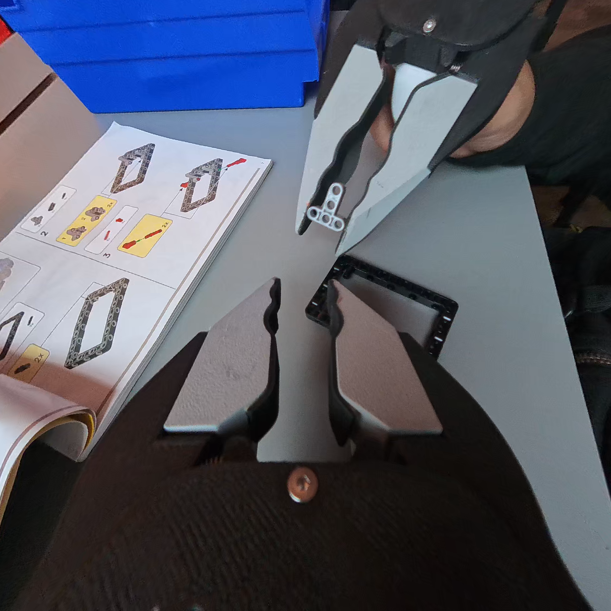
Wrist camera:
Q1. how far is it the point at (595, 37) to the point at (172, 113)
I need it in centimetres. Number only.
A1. 38.5

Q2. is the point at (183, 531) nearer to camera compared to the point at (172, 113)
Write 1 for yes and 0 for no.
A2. 1

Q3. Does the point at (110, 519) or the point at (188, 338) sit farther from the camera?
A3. point at (188, 338)

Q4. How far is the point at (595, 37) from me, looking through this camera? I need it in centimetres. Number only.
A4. 18.3

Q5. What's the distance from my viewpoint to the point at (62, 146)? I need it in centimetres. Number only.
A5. 29.2

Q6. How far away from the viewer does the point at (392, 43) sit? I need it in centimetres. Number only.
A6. 13.1

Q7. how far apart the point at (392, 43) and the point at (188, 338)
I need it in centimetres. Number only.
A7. 21.0

